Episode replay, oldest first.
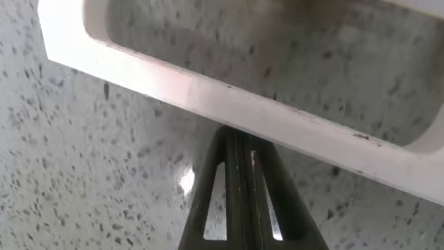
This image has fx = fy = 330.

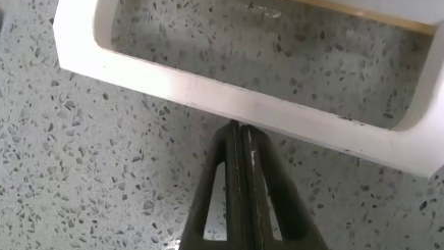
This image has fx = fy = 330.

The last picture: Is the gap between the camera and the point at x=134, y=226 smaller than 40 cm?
Yes.
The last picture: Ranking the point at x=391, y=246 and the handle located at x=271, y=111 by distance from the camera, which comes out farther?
point at x=391, y=246
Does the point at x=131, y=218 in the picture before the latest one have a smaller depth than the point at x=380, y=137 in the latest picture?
No.
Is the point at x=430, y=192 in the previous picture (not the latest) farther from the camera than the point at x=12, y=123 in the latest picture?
No.
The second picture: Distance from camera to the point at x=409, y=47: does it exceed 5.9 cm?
Yes.
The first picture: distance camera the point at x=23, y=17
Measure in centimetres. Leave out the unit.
15.2
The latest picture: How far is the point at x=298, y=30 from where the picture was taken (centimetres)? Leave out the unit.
15.3
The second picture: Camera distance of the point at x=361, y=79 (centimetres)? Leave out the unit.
14.9
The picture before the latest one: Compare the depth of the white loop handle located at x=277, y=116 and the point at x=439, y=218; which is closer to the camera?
white loop handle located at x=277, y=116
